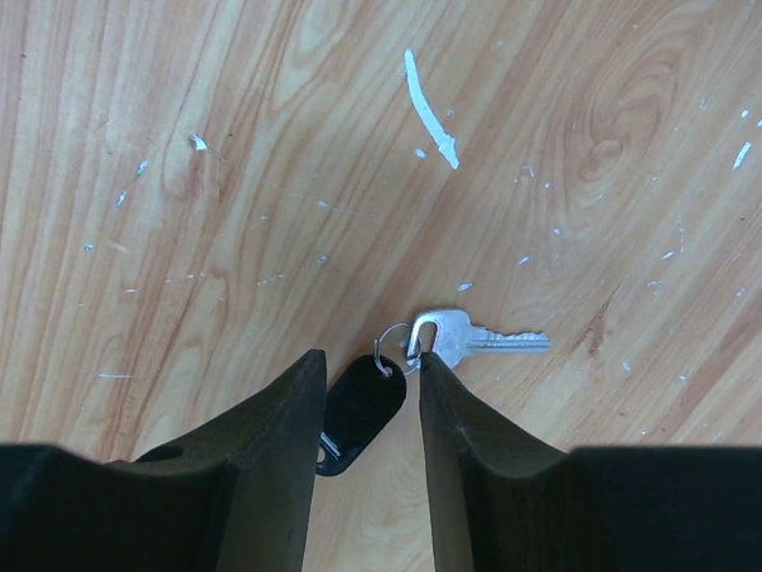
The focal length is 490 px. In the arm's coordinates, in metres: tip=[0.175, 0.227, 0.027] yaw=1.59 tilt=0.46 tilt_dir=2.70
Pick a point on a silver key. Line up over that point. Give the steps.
Silver key: pixel (459, 340)
Where the gripper would land: (362, 339)
Offset right in the picture ≈ 0.033 m
Offset up in the picture ≈ -0.004 m
Picture right, in the arm's axes = (cos(yaw), sin(yaw)) = (cos(1.59), sin(1.59)) = (-0.019, 1.000)
Picture up, in the arm's axes = (-sin(yaw), cos(yaw)) = (-1.000, -0.019)
Move = offset right · picture right + offset up · picture up = 0.033 · (-0.019, 1.000) + (-0.004) · (-1.000, -0.019) = (0.003, 0.033) m
Goal = tip + move = (0.175, 0.227) + (0.003, 0.033) = (0.178, 0.260) m
Distance to move = √(0.003² + 0.033²) = 0.033 m
Lined up to begin with (within 0.02 m)? 0.033 ≥ 0.02, so no
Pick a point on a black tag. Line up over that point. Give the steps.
Black tag: pixel (363, 400)
Where the gripper would land: (362, 339)
Offset right in the picture ≈ -0.001 m
Offset up in the picture ≈ -0.020 m
Picture right, in the arm's axes = (cos(yaw), sin(yaw)) = (cos(1.59), sin(1.59)) = (-0.019, 1.000)
Picture up, in the arm's axes = (-sin(yaw), cos(yaw)) = (-1.000, -0.019)
Move = offset right · picture right + offset up · picture up = -0.001 · (-0.019, 1.000) + (-0.020) · (-1.000, -0.019) = (0.020, -0.001) m
Goal = tip + move = (0.175, 0.227) + (0.020, -0.001) = (0.195, 0.226) m
Distance to move = √(0.020² + (-0.001)²) = 0.02002 m
Lined up to begin with (within 0.02 m)? 0.02002 ≥ 0.02, so no
